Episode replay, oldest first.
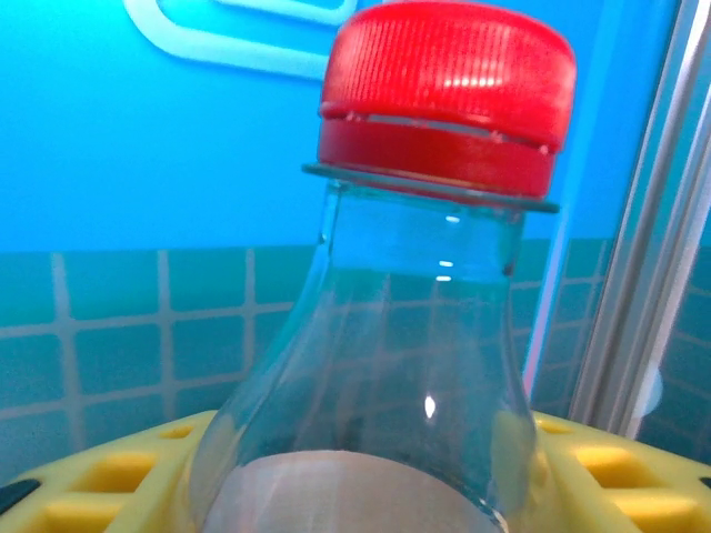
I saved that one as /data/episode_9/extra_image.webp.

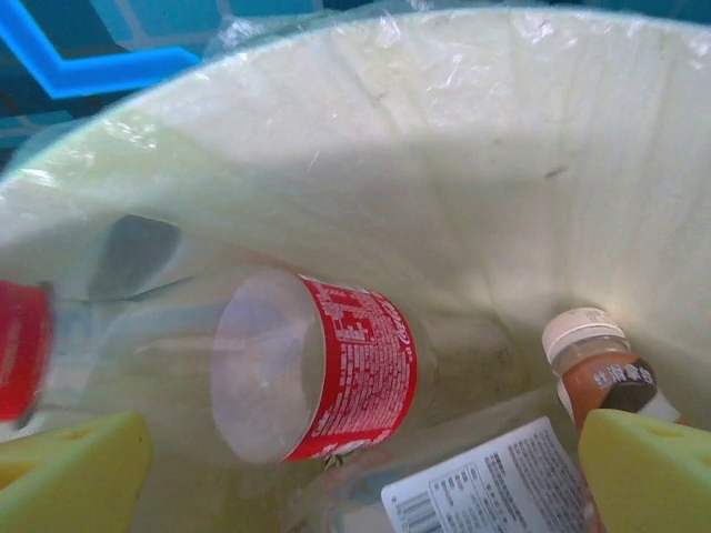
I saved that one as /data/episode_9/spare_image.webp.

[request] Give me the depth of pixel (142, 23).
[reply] That's 0.173 metres.
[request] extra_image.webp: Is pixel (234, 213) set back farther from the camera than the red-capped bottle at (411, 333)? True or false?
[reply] true
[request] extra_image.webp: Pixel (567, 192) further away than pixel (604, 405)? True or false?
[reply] false
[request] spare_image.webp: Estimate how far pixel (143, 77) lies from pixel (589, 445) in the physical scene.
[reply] That's roughly 0.216 metres.
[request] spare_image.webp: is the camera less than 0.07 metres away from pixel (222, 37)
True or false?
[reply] false
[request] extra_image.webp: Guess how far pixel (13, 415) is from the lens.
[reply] Looks like 0.174 metres.
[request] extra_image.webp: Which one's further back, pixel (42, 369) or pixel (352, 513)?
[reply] My answer is pixel (42, 369).
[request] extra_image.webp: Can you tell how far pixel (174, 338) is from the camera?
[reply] It's roughly 0.195 metres from the lens.
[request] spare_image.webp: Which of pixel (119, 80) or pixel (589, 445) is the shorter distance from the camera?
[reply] Pretty sure it's pixel (589, 445).
